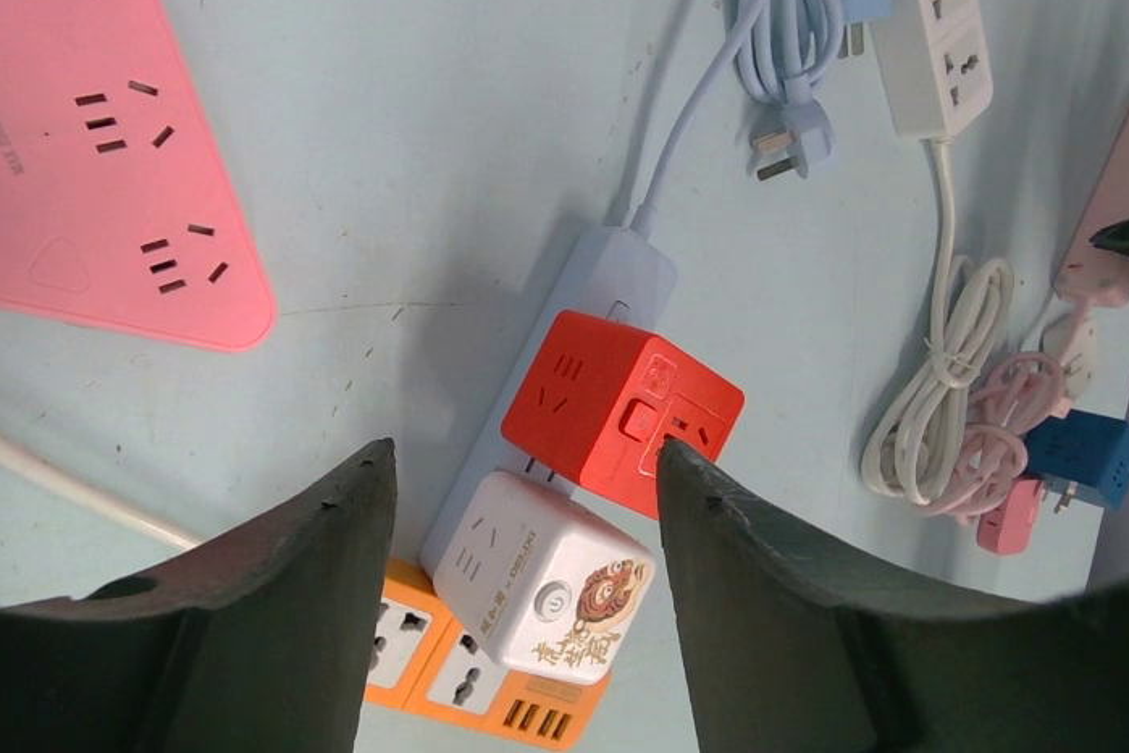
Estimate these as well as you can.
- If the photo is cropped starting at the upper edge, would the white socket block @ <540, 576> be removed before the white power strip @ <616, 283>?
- no
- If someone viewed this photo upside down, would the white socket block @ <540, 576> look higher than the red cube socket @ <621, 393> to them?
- yes
